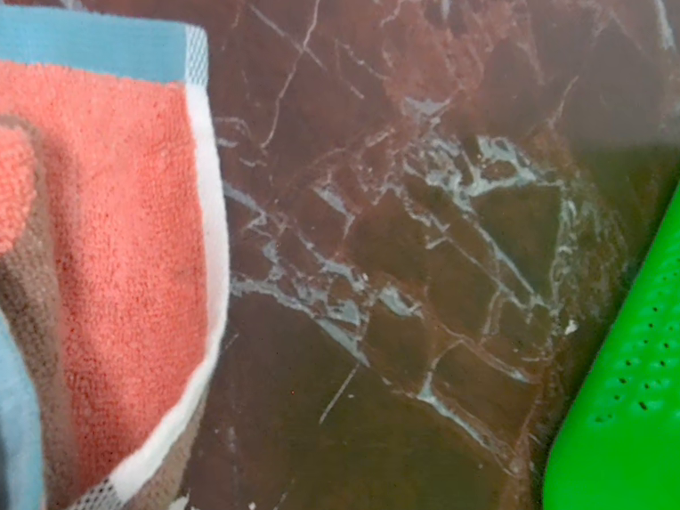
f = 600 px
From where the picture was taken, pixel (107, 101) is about 13.2 cm away.
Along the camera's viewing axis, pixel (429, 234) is 21.2 cm out.
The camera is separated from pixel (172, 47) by 14.4 cm.
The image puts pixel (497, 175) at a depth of 23.8 cm.
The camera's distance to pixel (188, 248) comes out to 13.7 cm.
